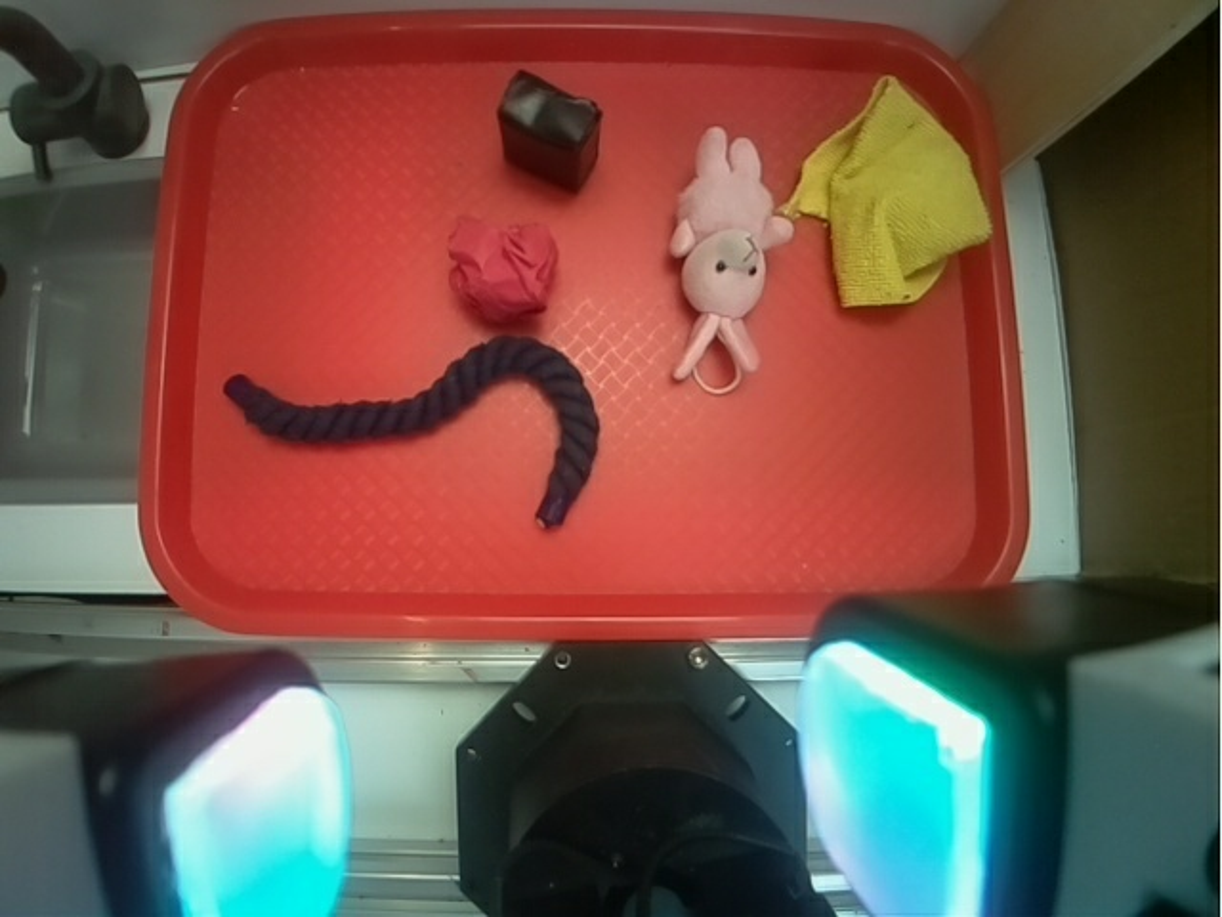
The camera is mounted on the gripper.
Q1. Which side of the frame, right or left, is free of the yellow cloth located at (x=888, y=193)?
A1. left

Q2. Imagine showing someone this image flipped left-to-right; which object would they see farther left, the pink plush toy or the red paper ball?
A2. the pink plush toy

